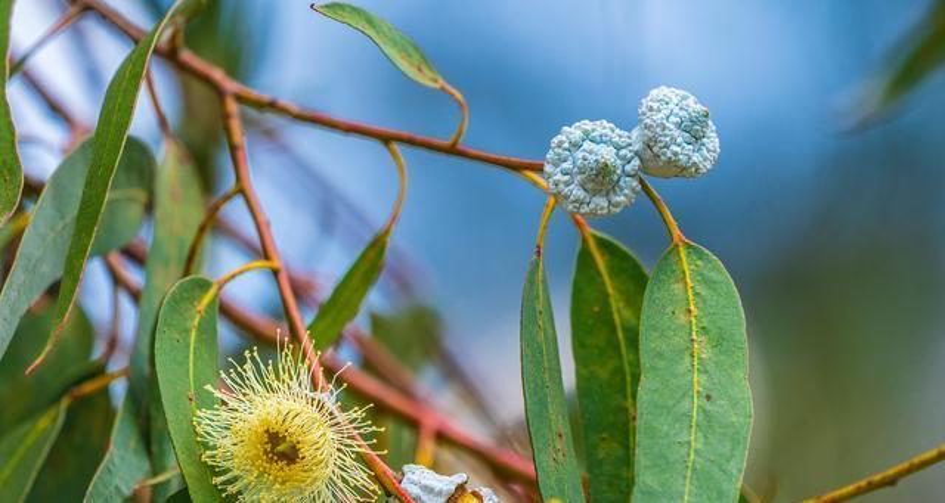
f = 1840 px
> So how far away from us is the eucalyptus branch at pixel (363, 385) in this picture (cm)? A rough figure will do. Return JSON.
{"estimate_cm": 53}
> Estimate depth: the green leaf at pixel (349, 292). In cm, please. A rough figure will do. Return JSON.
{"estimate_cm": 45}
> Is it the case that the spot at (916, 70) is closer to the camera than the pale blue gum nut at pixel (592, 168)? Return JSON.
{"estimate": false}
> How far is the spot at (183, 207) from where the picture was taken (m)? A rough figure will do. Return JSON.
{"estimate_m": 0.49}
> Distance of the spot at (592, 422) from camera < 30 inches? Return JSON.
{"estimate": true}
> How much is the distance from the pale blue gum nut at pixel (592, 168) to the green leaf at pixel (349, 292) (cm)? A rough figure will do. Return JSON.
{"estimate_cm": 10}
